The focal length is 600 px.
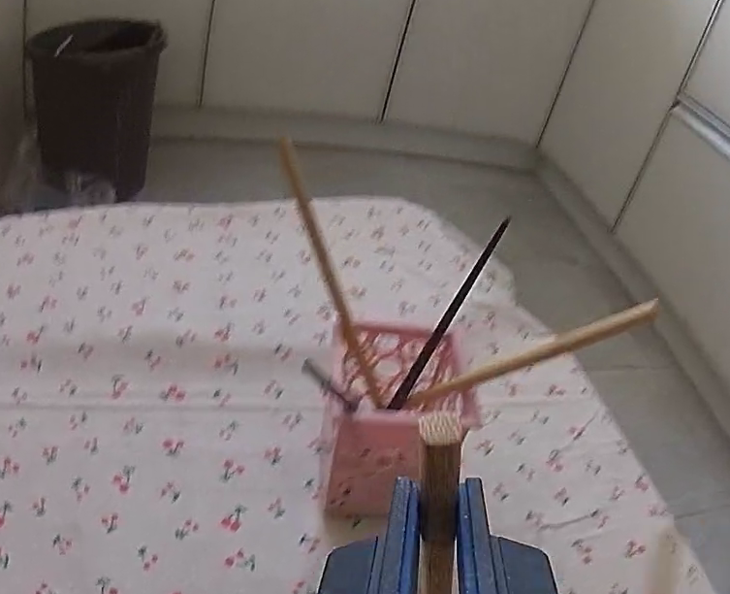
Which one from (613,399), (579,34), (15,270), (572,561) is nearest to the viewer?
(572,561)

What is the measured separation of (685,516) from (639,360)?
1.079 ft

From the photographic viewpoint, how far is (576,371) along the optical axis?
0.508 metres

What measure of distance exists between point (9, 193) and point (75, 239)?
1.754 ft

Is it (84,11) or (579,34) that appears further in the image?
(579,34)

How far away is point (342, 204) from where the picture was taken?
24.95 inches

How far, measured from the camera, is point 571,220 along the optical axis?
4.327ft

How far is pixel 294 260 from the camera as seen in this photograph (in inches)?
21.20

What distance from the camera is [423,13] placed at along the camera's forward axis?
115.4cm

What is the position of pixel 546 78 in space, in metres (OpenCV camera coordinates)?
(0.409, -0.521, 1.295)

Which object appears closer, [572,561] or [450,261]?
[572,561]

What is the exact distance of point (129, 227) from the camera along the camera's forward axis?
53.4 centimetres

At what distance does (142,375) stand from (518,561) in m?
0.372

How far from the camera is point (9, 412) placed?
35.8 centimetres

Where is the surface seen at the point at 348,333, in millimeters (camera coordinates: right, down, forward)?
(-9, 20, 338)

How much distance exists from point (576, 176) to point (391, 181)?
41.2 cm

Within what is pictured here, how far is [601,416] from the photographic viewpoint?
464 millimetres
